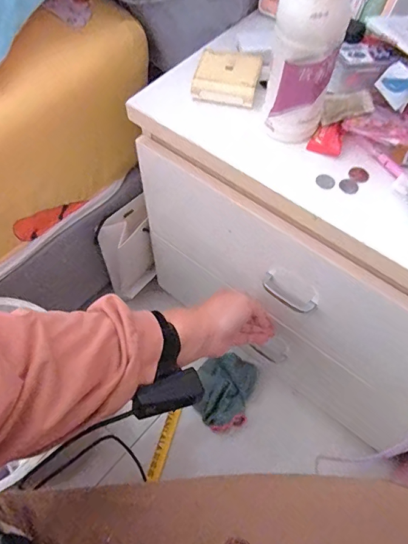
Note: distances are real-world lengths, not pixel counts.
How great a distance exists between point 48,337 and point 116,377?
7.2cm

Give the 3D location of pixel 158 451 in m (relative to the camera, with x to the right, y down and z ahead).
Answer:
(-0.078, 0.308, 0.718)

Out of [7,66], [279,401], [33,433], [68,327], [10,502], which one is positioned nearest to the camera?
[33,433]

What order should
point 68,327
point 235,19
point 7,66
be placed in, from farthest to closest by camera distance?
1. point 235,19
2. point 7,66
3. point 68,327

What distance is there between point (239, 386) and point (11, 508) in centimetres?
43.5

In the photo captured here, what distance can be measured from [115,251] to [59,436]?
39.4 cm

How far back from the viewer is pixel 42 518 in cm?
38.4

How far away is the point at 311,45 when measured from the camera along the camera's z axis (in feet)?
1.156

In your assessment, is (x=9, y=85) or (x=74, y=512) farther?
(x=9, y=85)

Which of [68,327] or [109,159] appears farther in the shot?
[109,159]

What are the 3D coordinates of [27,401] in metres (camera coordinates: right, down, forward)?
(-0.132, 0.097, 0.313)

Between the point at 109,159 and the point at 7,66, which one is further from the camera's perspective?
the point at 109,159

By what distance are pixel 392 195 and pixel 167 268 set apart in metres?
0.495

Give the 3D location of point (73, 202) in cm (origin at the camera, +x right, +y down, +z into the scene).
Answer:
(-19.9, -10.6, 63.8)

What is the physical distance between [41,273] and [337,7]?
0.548 metres

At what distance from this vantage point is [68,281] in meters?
0.748

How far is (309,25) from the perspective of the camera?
341mm

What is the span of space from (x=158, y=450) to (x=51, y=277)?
13.71 inches

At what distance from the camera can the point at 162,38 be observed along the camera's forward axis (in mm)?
581

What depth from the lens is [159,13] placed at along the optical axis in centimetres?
56.0

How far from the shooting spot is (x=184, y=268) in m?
0.834

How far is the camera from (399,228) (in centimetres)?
38.6

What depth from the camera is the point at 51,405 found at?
0.326 meters
